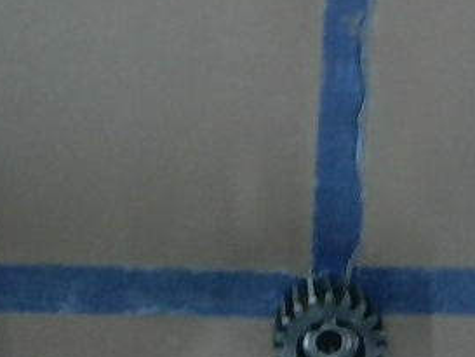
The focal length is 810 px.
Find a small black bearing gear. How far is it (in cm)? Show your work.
Position in the image: (331, 342)
Endpoints: (274, 338), (385, 338)
Size in pixels = 385 - 274 = 111 px
Actual size ≈ 2.2 cm
Distance from the camera = focal length * actual size / size in pixels = 810 * 2.2 / 111 = 16.1 cm
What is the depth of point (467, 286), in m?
0.165
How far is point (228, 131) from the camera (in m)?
0.157
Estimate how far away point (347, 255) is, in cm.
16.3
